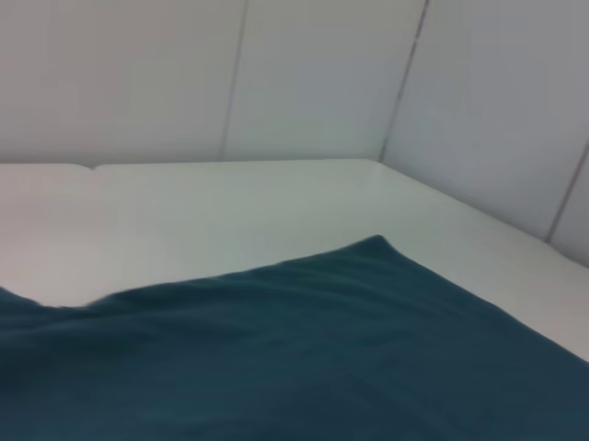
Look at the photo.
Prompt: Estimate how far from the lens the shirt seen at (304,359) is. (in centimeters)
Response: 45.8

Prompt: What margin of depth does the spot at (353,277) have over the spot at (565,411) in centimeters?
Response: 14.0

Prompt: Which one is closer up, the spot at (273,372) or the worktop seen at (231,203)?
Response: spot at (273,372)

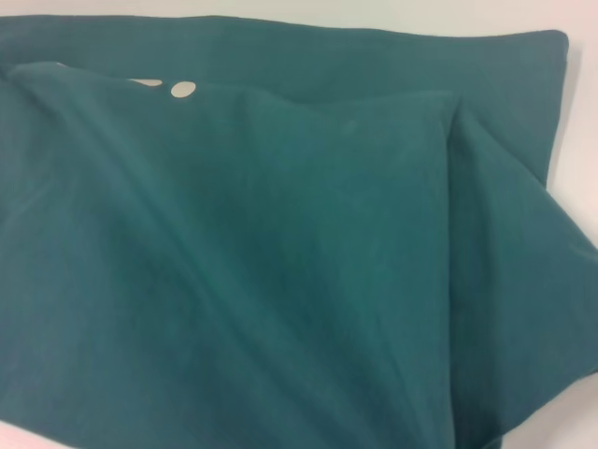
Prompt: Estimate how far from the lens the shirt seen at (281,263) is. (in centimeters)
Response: 26.8

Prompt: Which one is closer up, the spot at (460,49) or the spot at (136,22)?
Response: spot at (460,49)

